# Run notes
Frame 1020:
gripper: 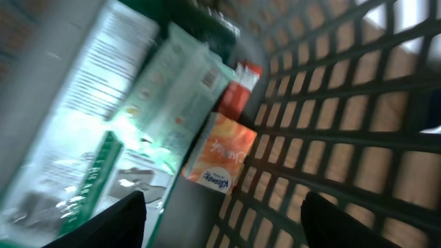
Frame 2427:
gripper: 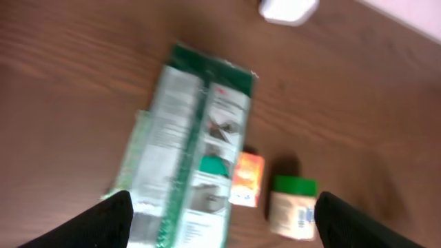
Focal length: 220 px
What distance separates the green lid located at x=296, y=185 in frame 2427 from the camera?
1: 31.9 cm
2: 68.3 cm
1: 31.9 cm
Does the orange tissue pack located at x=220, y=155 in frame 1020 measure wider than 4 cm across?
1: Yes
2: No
1: Yes
